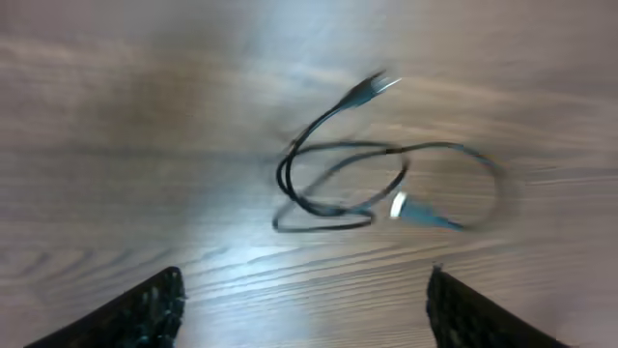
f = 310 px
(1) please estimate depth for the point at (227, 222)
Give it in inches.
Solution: Roughly 11.0 in from the viewpoint.
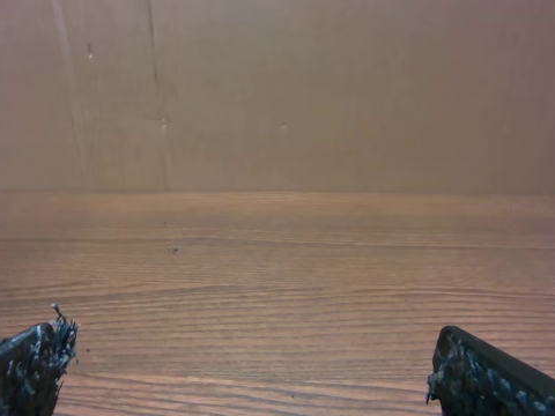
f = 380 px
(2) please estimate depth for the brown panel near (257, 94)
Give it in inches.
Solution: Roughly 22.5 in from the viewpoint.
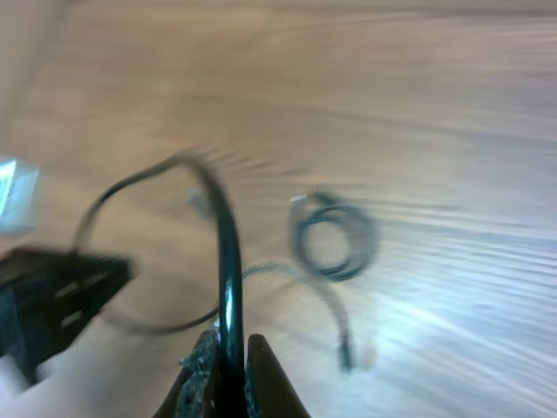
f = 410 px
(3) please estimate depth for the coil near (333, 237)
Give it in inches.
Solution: Roughly 19.7 in from the viewpoint.
